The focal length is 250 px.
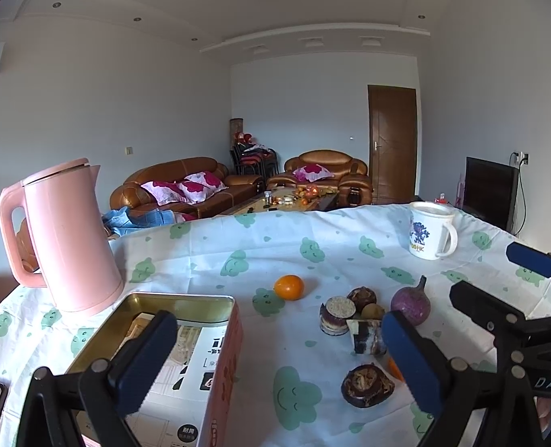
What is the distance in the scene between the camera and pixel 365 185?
327.0cm

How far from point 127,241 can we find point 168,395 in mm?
348

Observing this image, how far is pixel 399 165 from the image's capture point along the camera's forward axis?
391.3 cm

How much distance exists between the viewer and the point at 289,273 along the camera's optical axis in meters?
0.393

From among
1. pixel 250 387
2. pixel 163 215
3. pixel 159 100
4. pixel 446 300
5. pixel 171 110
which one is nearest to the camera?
pixel 250 387

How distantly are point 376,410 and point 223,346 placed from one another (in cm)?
14.8

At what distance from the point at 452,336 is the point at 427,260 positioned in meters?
0.220

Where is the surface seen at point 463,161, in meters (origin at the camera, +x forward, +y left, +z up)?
(2.126, -2.116, 0.752)

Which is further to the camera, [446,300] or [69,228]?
[446,300]

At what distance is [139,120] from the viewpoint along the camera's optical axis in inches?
100.20

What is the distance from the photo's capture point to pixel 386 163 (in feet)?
13.045

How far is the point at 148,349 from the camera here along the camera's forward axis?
0.074 m

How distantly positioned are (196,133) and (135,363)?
4037 millimetres

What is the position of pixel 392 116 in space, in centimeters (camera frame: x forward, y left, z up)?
(370.1, -202.8, 192.3)

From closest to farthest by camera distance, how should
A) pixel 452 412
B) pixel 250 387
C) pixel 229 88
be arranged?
pixel 452 412 < pixel 250 387 < pixel 229 88

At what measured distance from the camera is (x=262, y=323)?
28.2 cm

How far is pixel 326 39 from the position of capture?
10.282 feet

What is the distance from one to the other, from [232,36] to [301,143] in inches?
90.76

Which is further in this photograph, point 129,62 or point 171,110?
point 171,110

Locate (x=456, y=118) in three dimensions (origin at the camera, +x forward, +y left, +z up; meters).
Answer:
(2.169, -2.152, 1.318)

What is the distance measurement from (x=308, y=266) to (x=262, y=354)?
7.81 inches

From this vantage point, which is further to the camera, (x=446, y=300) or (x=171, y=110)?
(x=171, y=110)

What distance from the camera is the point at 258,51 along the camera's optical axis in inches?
144.10
